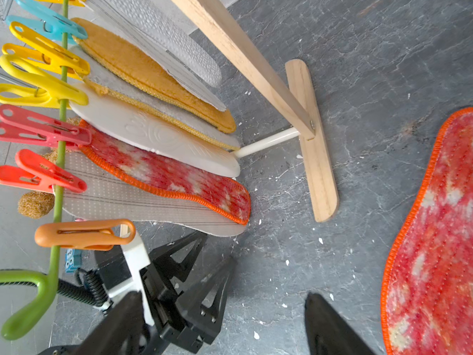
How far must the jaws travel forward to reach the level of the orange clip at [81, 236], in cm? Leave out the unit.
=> 5.6
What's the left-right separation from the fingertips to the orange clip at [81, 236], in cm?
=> left 9.4
